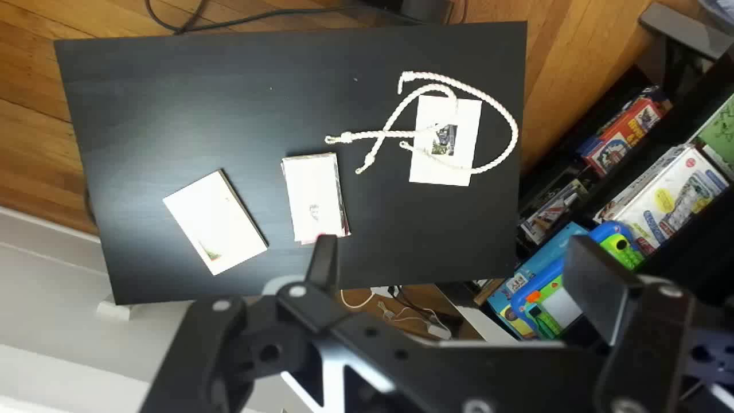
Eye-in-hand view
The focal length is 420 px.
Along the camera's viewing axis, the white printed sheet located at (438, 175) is 900 millimeters out.
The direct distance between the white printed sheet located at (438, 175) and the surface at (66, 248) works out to 1123 millimeters.
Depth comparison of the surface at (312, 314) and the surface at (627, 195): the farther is the surface at (627, 195).
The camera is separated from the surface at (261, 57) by 813 millimeters.
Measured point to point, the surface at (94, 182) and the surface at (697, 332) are 995 millimeters apart.
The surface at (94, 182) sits 859 millimeters from the camera.
